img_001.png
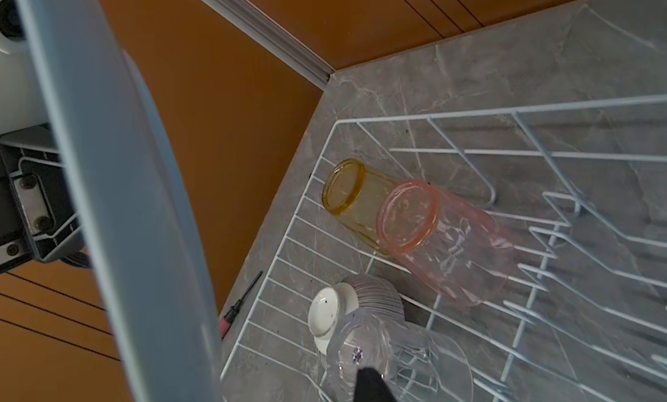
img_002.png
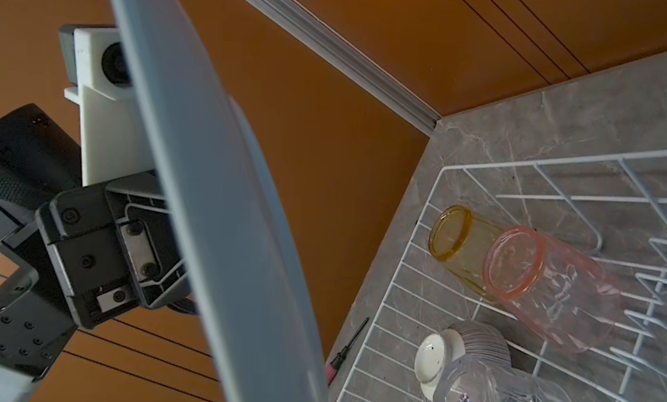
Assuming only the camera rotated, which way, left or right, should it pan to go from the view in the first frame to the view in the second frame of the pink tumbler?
left

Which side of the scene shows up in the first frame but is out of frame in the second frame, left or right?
right

